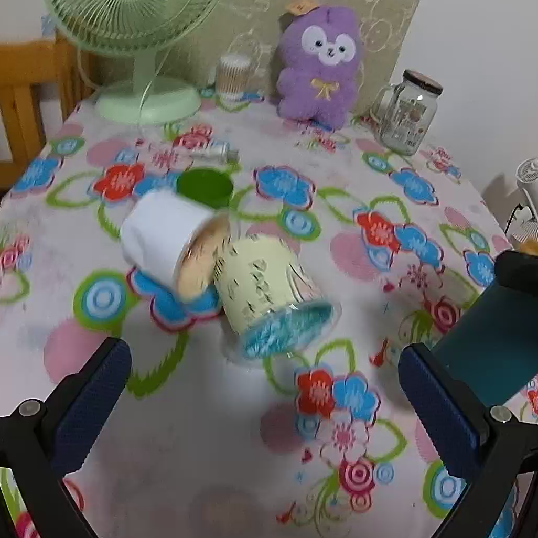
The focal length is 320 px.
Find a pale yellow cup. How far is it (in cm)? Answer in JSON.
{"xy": [270, 289], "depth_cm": 18.9}
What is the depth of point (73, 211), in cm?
28.7
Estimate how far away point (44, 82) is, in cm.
44.3
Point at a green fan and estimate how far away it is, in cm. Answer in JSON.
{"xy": [137, 13], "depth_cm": 27.1}
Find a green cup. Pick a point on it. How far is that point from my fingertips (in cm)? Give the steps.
Where the fingertips would meet: at (261, 331), depth ≈ 13.1 cm
Green cup: at (205, 187), depth ≈ 28.5 cm
Forward = object depth - fingertip depth = 28.5 - 13.1 = 15.4 cm
Right of the fingertips ≈ -5.1 cm
Down from the fingertips ≈ -8.8 cm
Total distance = √(forward² + right² + down²) = √(15.4² + (-5.1)² + (-8.8)²) = 18.5 cm
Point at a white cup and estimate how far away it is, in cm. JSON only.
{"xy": [168, 239], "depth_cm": 20.9}
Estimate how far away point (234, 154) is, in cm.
40.0
